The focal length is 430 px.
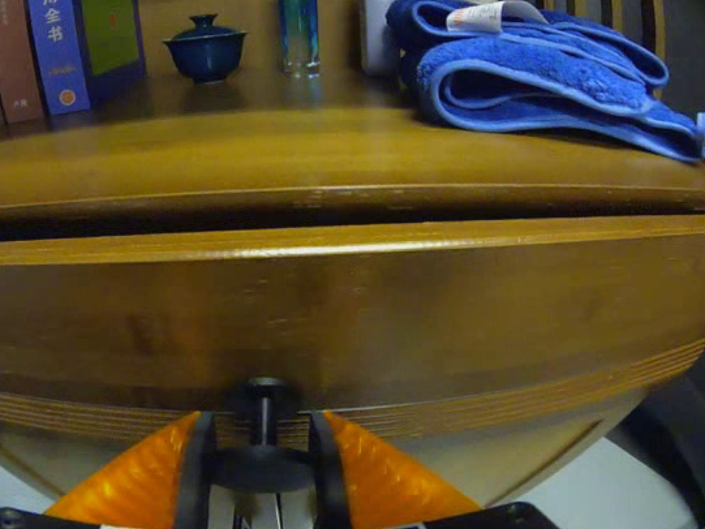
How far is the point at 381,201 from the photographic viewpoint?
12.8cm

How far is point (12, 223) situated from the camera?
0.113m

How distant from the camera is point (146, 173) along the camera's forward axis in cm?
13.4

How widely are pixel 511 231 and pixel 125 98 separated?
30.3cm

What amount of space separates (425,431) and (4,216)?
7.00 inches

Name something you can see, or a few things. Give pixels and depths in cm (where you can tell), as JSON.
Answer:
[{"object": "tall clear bottle", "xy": [296, 9]}, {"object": "small lidded cup", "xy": [205, 48], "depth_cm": 28.4}, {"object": "countertop", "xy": [256, 157], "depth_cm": 14.8}, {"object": "dark knob", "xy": [265, 463], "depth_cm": 10.9}, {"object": "white bottle", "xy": [378, 11]}, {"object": "folded blue towel", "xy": [542, 78], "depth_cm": 16.7}]

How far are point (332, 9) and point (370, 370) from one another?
16.41 inches

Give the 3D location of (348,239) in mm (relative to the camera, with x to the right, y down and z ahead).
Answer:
(-1, -8, 111)

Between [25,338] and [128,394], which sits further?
[128,394]

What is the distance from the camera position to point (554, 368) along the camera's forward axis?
0.508 ft

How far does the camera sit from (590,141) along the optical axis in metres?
0.191

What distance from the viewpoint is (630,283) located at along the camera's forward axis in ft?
0.442

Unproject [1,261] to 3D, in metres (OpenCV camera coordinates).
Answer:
(-0.101, 0.000, 0.094)

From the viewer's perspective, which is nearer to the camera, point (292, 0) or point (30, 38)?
point (30, 38)

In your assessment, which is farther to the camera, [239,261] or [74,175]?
[74,175]

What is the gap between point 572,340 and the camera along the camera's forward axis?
147 millimetres

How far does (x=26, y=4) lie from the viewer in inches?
7.19

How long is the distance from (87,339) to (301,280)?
7.3 centimetres
